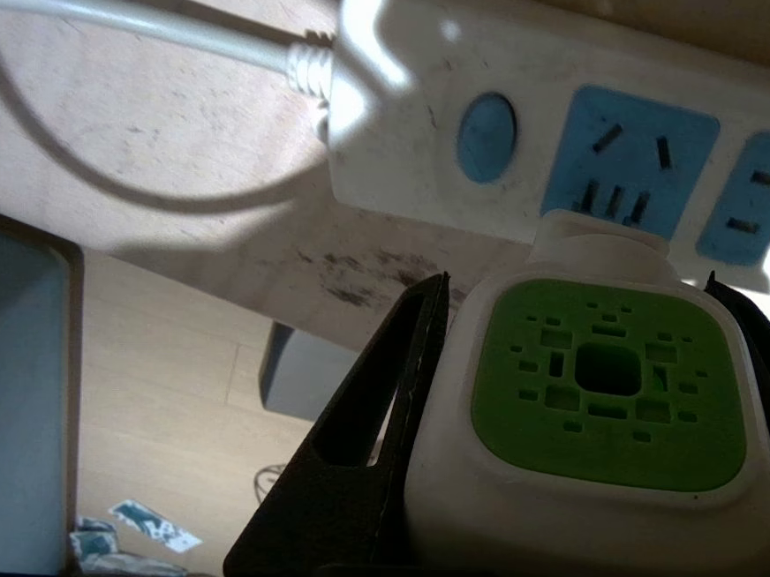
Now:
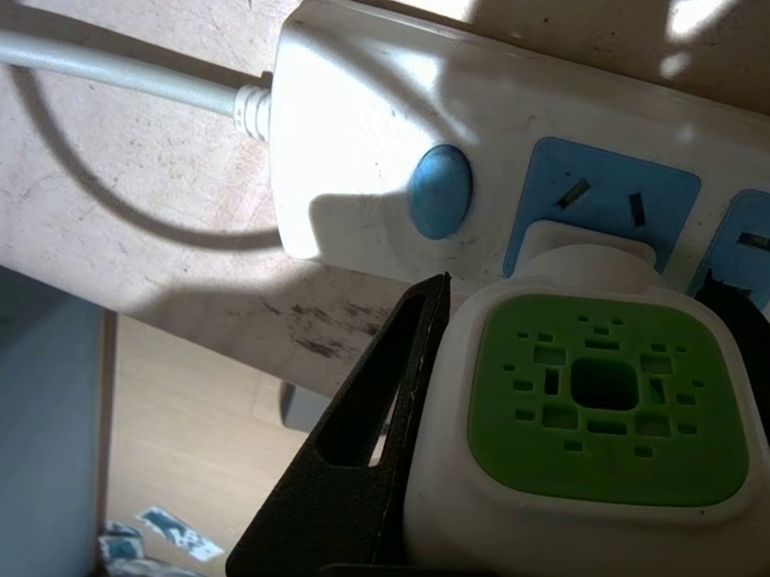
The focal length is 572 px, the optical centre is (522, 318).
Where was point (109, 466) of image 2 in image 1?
[77, 459]
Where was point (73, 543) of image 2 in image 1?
[43, 541]
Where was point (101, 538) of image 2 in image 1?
[72, 534]
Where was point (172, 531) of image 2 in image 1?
[147, 523]
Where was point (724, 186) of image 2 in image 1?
[740, 127]
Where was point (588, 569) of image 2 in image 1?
moved
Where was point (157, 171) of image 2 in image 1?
[199, 124]
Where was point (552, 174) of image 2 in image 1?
[589, 117]
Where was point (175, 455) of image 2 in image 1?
[148, 445]
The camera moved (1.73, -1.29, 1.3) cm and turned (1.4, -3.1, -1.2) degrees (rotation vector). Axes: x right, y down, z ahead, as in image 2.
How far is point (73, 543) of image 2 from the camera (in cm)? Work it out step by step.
Match in image 1: (43, 541)
Lens distortion: small
With the camera's turn undone = (43, 541) rotated by (-1.4, 3.1, 1.2) degrees = (85, 538)
Parallax in x = 85 − 73 = 12 px
Pixels from centre = 85 − 522 = -437 px
Depth = (focal length × move right − pixels from centre × move ahead) / parallax = (572 × 1.73 − (-437) × 1.3) / 12 = (989.56 − (-568.1)) / 12 = 1557.66 / 12 = 129.8 cm
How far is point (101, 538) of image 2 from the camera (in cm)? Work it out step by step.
Match in image 1: (72, 534)
Lens distortion: small
With the camera's turn undone = (72, 534) rotated by (-1.4, 3.1, 1.2) degrees = (112, 532)
Parallax in x = 112 − 101 = 11 px
Pixels from centre = 112 − 522 = -410 px
Depth = (focal length × move right − pixels from centre × move ahead) / parallax = (572 × 1.73 − (-410) × 1.3) / 11 = (989.56 − (-533)) / 11 = 1522.56 / 11 = 138.4 cm
